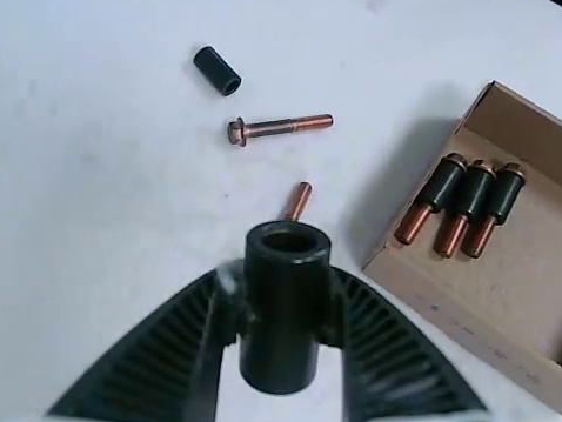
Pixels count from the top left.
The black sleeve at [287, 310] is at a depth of 0.120 m.
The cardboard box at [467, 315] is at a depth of 0.288 m.
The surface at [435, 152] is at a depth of 0.361 m.
